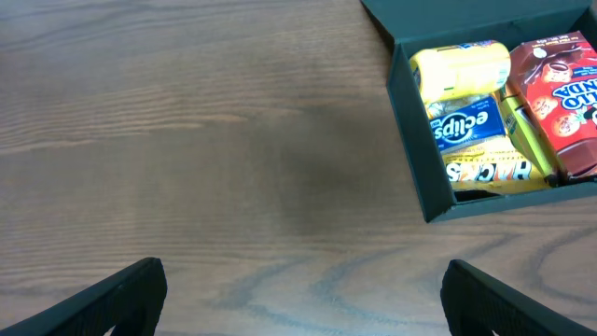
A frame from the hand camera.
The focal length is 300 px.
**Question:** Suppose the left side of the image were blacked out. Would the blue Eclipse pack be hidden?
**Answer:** no

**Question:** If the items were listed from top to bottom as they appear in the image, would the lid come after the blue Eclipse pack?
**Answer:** no

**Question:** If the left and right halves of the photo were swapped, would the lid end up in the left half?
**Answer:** yes

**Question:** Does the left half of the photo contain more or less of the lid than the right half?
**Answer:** less

